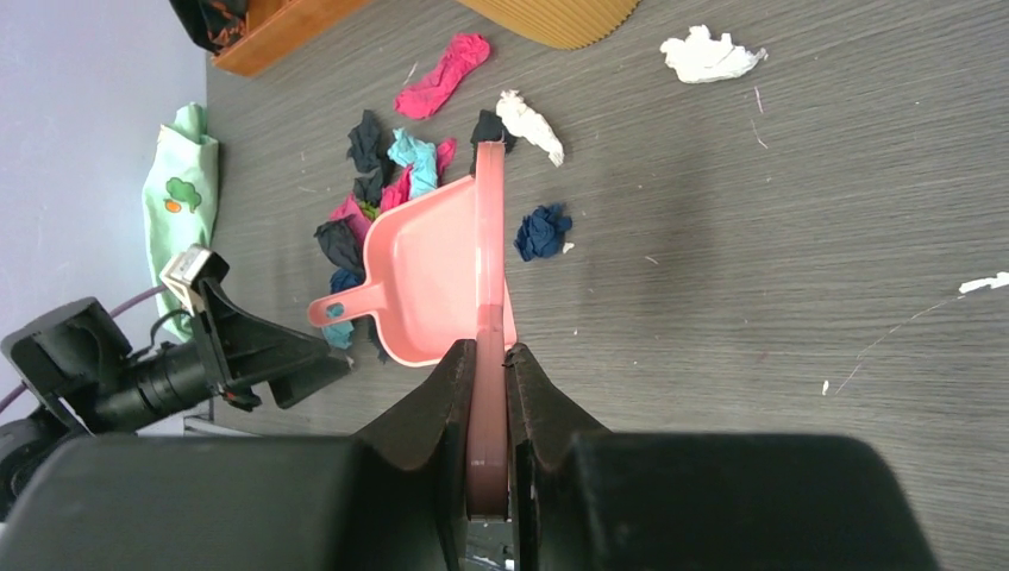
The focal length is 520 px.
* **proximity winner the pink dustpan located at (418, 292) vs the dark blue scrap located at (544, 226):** the dark blue scrap
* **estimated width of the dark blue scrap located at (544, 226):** 5 centimeters
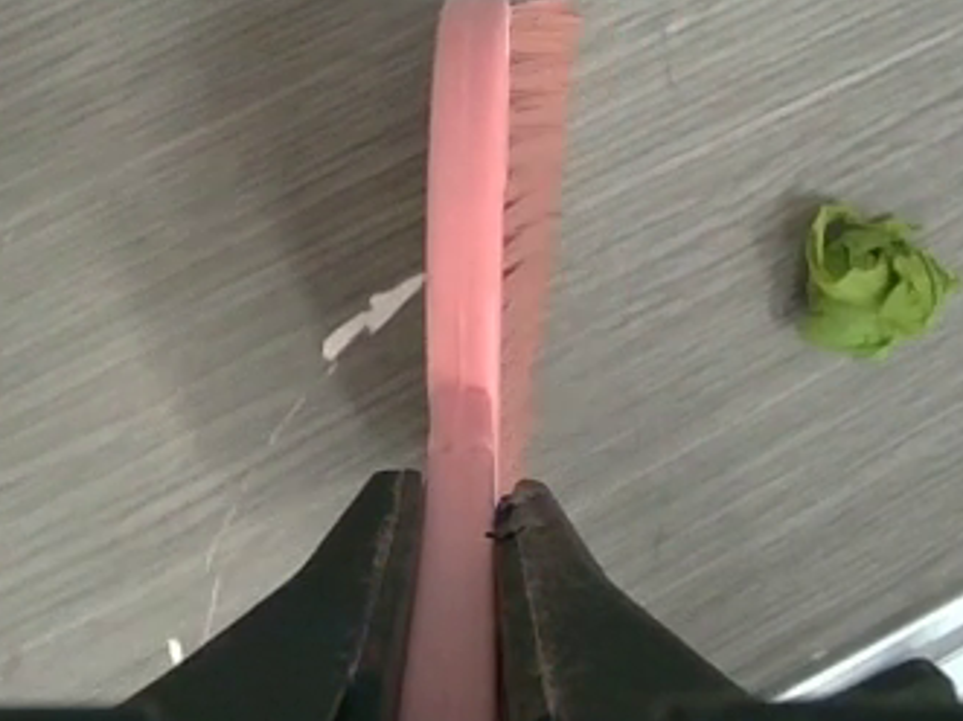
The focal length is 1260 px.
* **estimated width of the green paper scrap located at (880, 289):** 3 centimeters
